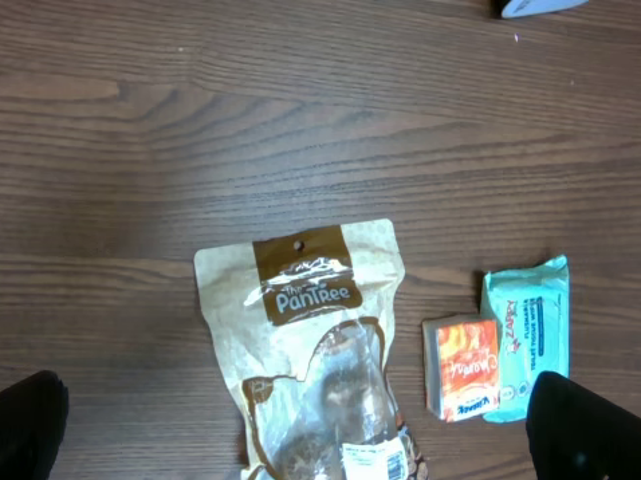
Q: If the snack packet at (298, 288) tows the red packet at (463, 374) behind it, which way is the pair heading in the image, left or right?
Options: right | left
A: left
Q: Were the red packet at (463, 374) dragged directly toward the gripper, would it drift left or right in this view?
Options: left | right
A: left
